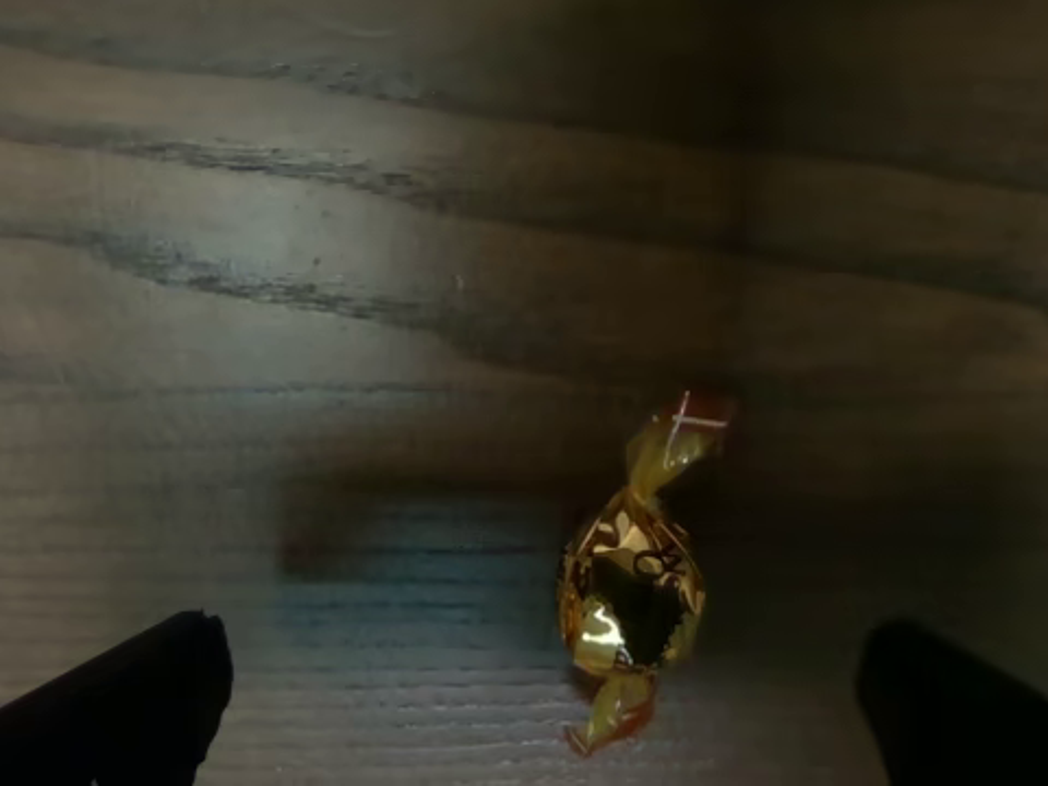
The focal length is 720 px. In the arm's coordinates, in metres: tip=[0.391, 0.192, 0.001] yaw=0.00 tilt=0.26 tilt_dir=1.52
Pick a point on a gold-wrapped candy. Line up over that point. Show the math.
Gold-wrapped candy: at (629, 575)
Going straight down, the gripper lands at: (552, 608)
Offset right in the image: about 0.011 m
Offset up in the image: about 0.006 m
Image right, in the arm's axes = (cos(yaw), sin(yaw)) = (cos(0.00), sin(0.00)) = (1.000, 0.000)
Image up, in the arm's axes = (-sin(yaw), cos(yaw)) = (0.000, 1.000)
Move = offset right * image right + offset up * image up = 0.011 * (1.000, 0.000) + 0.006 * (0.000, 1.000) = (0.011, 0.006) m
Goal = tip + move = (0.391, 0.192) + (0.011, 0.006) = (0.402, 0.198) m
Distance to move = sqrt(0.011^2 + 0.006^2) = 0.013 m
Lined up already (within 0.02 m)? 0.013 < 0.02, so yes
